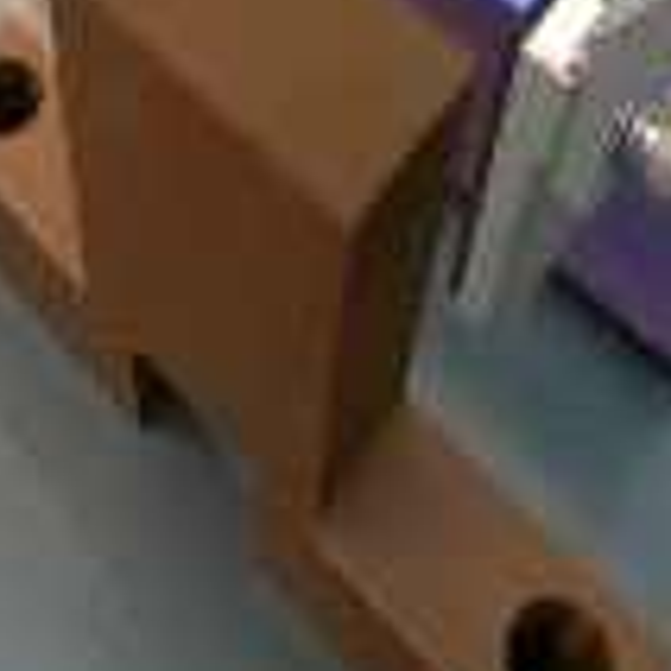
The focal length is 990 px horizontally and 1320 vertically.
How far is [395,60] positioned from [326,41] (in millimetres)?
10

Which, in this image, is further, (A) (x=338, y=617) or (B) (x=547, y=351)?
(B) (x=547, y=351)

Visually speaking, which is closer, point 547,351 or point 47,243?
point 47,243

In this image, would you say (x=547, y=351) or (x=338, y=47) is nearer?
(x=338, y=47)

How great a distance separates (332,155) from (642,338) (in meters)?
0.139

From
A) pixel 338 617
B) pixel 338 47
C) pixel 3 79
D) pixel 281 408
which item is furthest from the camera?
pixel 3 79

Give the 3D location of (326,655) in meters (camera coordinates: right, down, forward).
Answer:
(-0.002, 0.049, 0.208)

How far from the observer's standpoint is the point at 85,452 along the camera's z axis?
0.721ft

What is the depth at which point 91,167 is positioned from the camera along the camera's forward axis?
170 millimetres

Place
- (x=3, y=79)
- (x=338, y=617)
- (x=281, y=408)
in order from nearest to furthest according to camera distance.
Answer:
1. (x=281, y=408)
2. (x=338, y=617)
3. (x=3, y=79)

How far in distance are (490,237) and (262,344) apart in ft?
0.154

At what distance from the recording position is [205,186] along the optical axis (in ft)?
0.482

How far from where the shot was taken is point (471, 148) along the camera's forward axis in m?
0.247

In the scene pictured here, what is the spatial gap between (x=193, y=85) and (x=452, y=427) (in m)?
0.115

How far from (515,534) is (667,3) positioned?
0.105 meters

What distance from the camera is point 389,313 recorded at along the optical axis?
16.1 cm

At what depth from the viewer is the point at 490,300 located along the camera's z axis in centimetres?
13.4

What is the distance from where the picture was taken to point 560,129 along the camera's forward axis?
0.369 feet

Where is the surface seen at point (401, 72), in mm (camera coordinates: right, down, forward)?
(9, -28, 140)

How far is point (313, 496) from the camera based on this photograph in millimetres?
178

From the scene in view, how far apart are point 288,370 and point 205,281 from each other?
0.058 ft

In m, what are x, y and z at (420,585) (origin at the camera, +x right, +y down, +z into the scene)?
(0.015, 0.034, 0.184)

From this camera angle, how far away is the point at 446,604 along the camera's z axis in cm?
18.3
